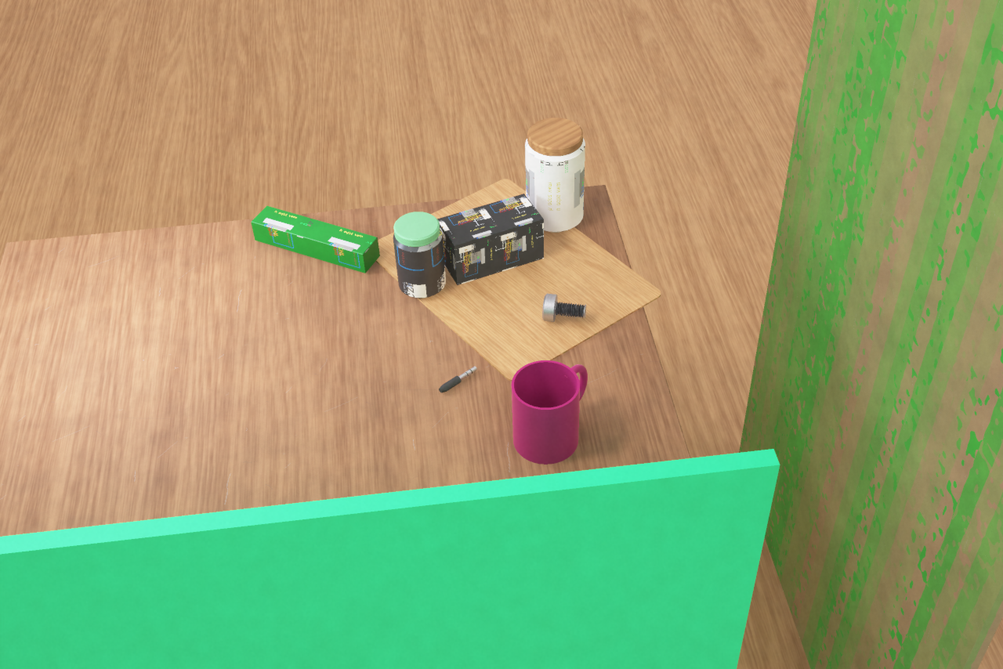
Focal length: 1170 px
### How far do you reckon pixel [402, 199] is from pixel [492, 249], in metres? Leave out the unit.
1.42

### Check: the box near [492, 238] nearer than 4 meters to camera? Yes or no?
yes

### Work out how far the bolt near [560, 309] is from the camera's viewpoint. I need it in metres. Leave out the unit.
1.59

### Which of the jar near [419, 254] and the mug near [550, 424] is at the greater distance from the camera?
jar

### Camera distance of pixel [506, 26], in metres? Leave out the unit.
3.66

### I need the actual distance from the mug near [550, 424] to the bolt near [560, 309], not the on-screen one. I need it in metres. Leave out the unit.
0.26

